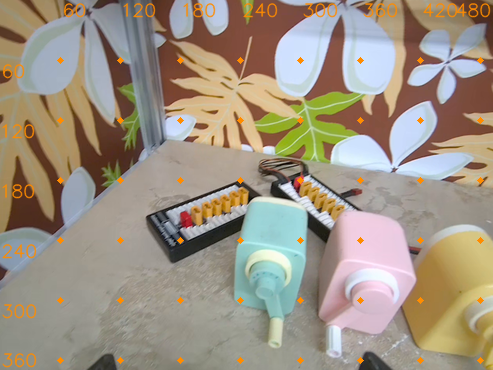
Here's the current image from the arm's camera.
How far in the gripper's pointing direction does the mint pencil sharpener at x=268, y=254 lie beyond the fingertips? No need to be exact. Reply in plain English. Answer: 10 centimeters.
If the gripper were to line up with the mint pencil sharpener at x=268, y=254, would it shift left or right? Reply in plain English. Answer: right
